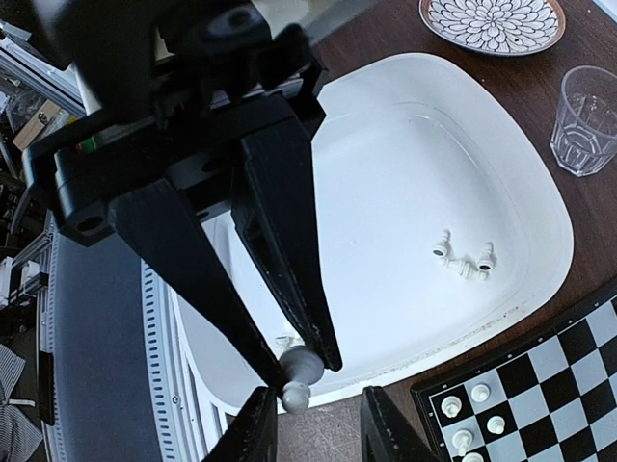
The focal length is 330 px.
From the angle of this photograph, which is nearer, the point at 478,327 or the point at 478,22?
the point at 478,327

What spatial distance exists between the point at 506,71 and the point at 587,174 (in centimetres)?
16.4

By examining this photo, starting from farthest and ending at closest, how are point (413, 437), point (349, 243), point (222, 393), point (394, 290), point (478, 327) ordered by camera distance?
point (349, 243), point (394, 290), point (222, 393), point (478, 327), point (413, 437)

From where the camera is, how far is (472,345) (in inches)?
7.73

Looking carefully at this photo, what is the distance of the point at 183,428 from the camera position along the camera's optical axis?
1.120 ft

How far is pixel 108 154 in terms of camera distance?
7.1 centimetres

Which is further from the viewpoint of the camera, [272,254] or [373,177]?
[373,177]

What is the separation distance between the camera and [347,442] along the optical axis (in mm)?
275

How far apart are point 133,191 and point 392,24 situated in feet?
1.612

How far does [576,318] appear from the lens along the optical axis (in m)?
0.217

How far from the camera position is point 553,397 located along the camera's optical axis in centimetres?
20.4

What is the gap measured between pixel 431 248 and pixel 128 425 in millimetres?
483

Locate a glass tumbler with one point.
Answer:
(583, 120)

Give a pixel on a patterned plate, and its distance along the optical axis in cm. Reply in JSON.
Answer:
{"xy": [493, 18], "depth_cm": 34.9}

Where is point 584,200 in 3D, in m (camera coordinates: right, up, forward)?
(0.278, 0.029, 0.255)

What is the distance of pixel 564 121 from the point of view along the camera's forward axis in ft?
0.739

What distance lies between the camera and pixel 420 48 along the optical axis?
39.0 centimetres

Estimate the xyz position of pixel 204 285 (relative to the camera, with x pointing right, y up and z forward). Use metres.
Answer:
(-0.028, -0.015, 0.082)

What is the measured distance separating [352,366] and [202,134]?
0.891 ft
